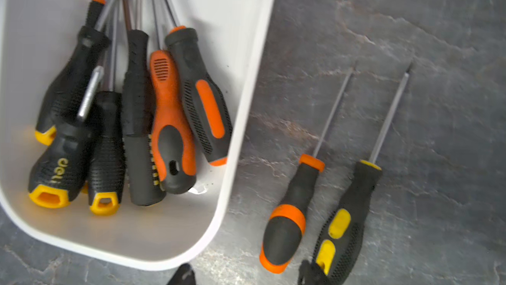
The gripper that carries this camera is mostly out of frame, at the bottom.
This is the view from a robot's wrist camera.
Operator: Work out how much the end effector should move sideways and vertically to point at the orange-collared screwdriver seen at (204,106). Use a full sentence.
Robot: Aligning the claw with the orange-collared screwdriver seen at (204,106) in the gripper frame takes 1.2 in left and 0.9 in up.
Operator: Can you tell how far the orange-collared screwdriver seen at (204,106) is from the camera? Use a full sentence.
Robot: The distance between the lens and the orange-collared screwdriver seen at (204,106) is 7.1 in.
